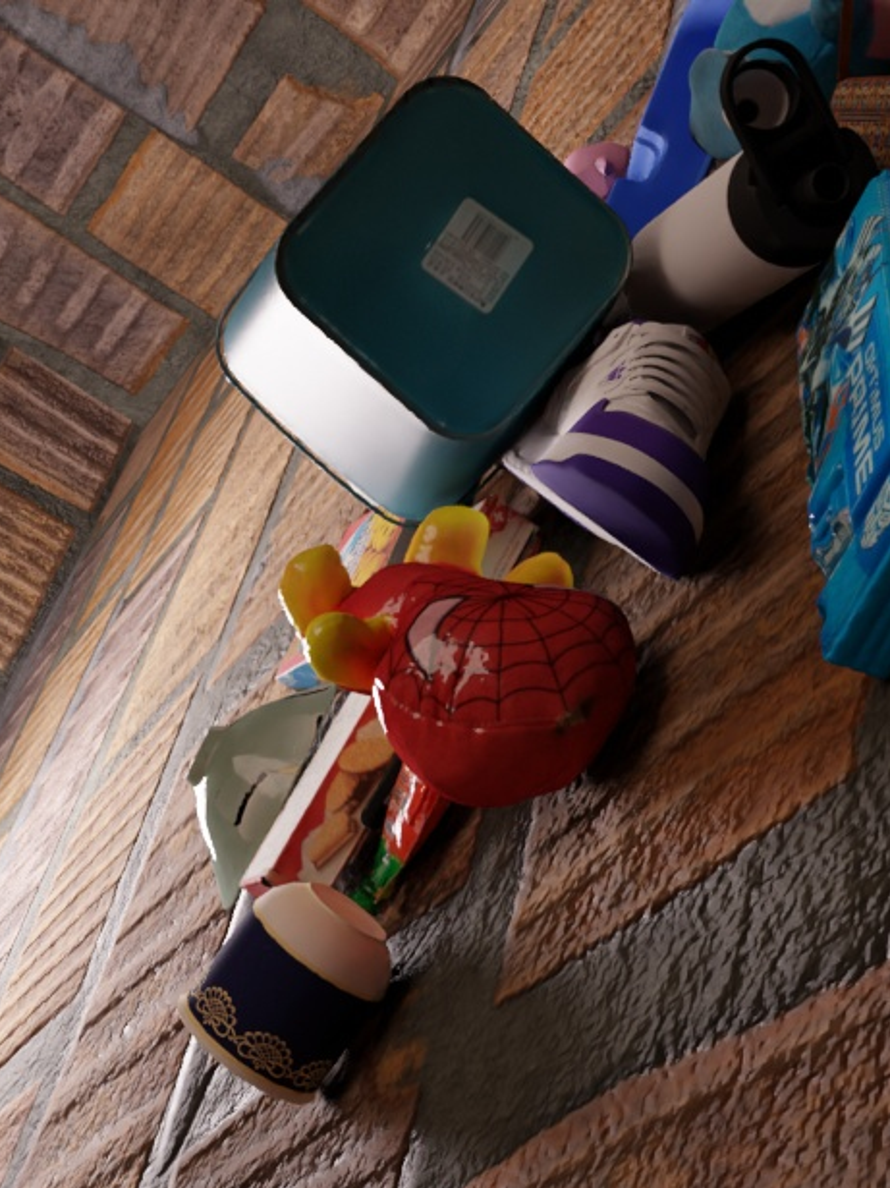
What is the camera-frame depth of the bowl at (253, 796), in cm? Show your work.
Edges: (333, 691), (221, 906)
Real size across the line of sight ≈ 16.3 cm
Size in the image = √((333 − 221)² + (906 − 691)²) = 242 px
Focal length ≈ 1770 px
Depth = focal length × real size / size in the image = 1770 × 16.3 / 242 = 119.2 cm
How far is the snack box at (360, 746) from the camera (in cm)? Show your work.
Edges: (464, 504), (240, 902)
Real size across the line of sight ≈ 27.4 cm
Size in the image = √((464 − 240)² + (902 − 504)²) = 457 px
Depth = focal length × real size / size in the image = 1770 × 27.4 / 457 = 106.1 cm
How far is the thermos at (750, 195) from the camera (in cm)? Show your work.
Edges: (791, 45), (649, 320)
Real size across the line of sight ≈ 15.5 cm
Size in the image = √((791 − 649)² + (320 − 45)²) = 309 px
Depth = focal length × real size / size in the image = 1770 × 15.5 / 309 = 88.8 cm
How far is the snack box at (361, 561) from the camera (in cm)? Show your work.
Edges: (385, 519), (288, 691)
Real size across the line of sight ≈ 14.3 cm
Size in the image = √((385 − 288)² + (691 − 519)²) = 197 px
Depth = focal length × real size / size in the image = 1770 × 14.3 / 197 = 128.5 cm
